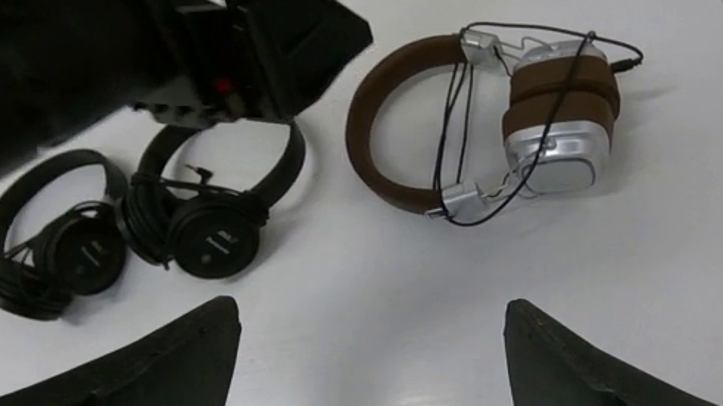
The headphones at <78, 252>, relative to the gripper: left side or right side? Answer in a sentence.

Pretty sure it's left.

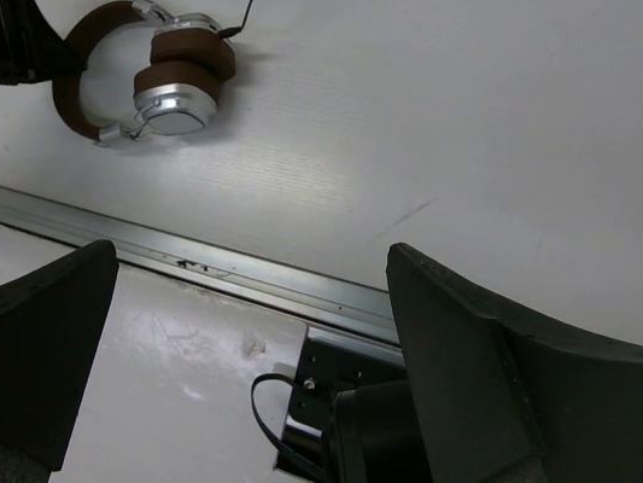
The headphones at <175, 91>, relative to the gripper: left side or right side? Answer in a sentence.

Pretty sure it's left.

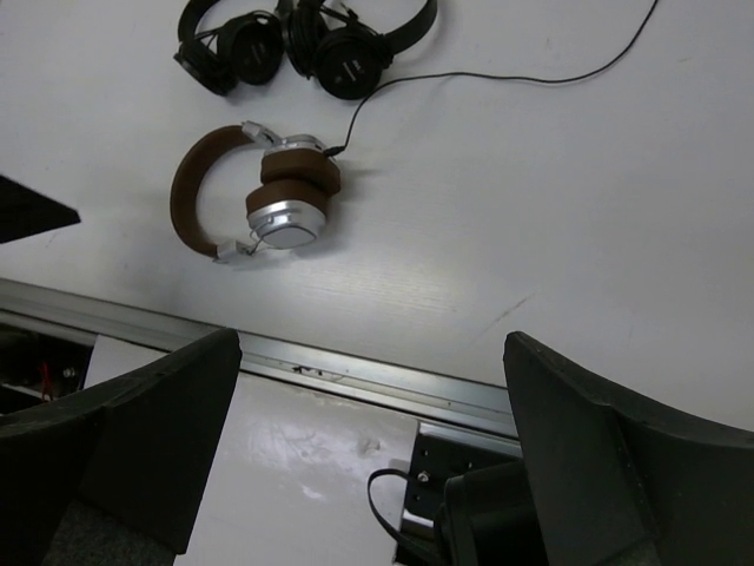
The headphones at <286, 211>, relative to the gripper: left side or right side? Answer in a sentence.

Pretty sure it's left.

